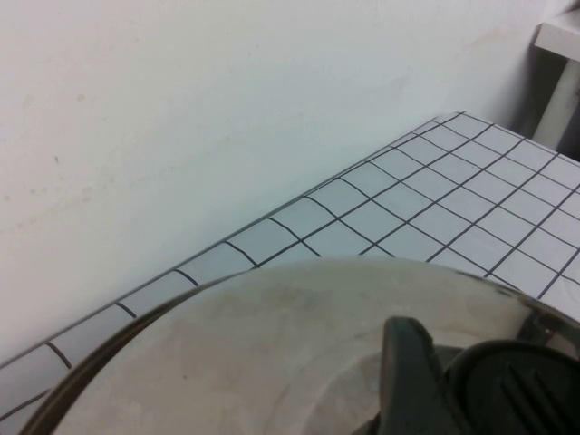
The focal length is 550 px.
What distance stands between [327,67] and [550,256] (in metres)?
0.262

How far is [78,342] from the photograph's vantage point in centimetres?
36.1

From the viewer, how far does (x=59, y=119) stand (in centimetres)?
27.6

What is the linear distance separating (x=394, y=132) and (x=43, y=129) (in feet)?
1.348

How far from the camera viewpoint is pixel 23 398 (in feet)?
1.078

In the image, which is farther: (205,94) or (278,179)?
(278,179)

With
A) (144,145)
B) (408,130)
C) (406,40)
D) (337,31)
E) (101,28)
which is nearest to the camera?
(101,28)

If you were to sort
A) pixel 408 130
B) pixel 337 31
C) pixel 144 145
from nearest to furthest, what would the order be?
1. pixel 144 145
2. pixel 337 31
3. pixel 408 130

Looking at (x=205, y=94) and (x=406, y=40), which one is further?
(x=406, y=40)

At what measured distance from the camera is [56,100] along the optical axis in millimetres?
270

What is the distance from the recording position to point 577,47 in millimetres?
766

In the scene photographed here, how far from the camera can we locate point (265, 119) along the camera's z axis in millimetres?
404

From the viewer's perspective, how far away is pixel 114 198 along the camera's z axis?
33.1 centimetres

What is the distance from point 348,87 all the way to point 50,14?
0.900 ft

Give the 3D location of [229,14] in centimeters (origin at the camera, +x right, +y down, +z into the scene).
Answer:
(-3.4, -12.5, 32.7)

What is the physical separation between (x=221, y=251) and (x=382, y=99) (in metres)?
0.224

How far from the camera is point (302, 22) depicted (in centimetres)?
38.0

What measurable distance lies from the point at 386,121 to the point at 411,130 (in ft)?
0.265

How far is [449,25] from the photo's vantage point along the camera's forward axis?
1.829 ft

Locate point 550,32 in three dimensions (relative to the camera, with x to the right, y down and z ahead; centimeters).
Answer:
(37.4, -27.4, 78.2)

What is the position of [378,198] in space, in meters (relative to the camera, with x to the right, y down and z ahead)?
(0.089, -0.025, 0.527)

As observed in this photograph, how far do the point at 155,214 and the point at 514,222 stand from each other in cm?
34.3

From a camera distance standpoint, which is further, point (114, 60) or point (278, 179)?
point (278, 179)
